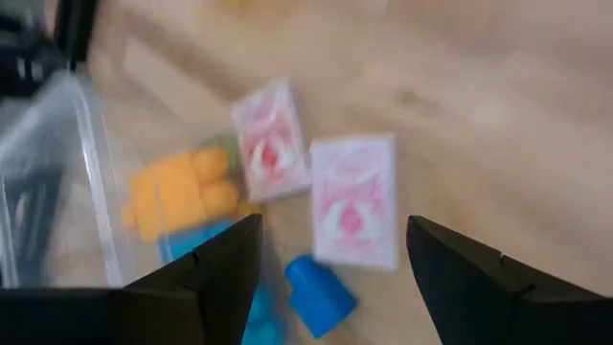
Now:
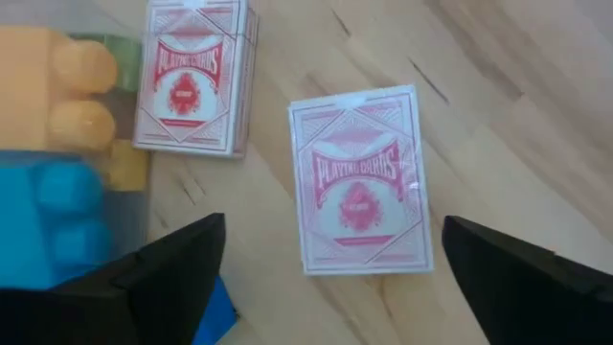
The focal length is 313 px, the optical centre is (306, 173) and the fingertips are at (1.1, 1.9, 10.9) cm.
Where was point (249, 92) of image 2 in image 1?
[308, 138]
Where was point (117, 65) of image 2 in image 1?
[227, 155]
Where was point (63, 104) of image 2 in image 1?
[207, 189]
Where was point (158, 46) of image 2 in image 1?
[245, 133]
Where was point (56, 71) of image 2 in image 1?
[198, 172]
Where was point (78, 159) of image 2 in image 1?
[223, 219]
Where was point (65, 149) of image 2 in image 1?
[216, 215]
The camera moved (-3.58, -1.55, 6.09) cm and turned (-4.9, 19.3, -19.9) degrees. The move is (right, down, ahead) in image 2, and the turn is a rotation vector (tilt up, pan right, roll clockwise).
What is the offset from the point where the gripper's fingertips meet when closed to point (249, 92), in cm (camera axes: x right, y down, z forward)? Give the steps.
Same point in image 1: (308, 138)
Lens distortion: small
Corrected for the turn = (308, 138) rotated by (4.9, -19.3, 19.9) degrees = (218, 92)
Disparity in x = 218 − 249 = -31 px
Pixels from centre = 218 − 306 = -88 px
Depth = (focal length × move right − pixels from centre × move ahead) / disparity = (313 × (-3.58) − (-88) × 6.09) / (-31) = (-1120.54 − (-535.92)) / (-31) = -584.62 / (-31) = 18.9 cm
Right of the camera = (x − centre x) × depth / focal length = (249 − 306) × 18.9 / 313 = -3.4 cm
Down from the camera = (y − centre y) × depth / focal length = (92 − 173) × 18.9 / 313 = -4.9 cm
From the fingertips = (right, down, depth) − fingertips = (-3.4, -4.9, 18.9) − (1.1, 1.9, 10.9) = (-4.5, -6.8, 8.0) cm
Between the fingers? no
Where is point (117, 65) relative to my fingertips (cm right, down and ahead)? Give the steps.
Same point in image 1: (227, 155)
Lens distortion: small
Corrected for the turn = (227, 155) rotated by (4.9, -19.3, 19.9) degrees = (118, 73)
Disparity in y = 73 − 65 = 8 px, too small to triangulate
Depth ≈ 18.2 cm
Right of the camera = (x − centre x) × depth / focal length = (117 − 306) × 18.2 / 313 = -11.0 cm
Down from the camera = (y − centre y) × depth / focal length = (65 − 173) × 18.2 / 313 = -6.3 cm
From the fingertips = (right, down, depth) − fingertips = (-11.0, -6.3, 18.2) − (1.1, 1.9, 10.9) = (-12.1, -8.2, 7.3) cm
Between the fingers? no
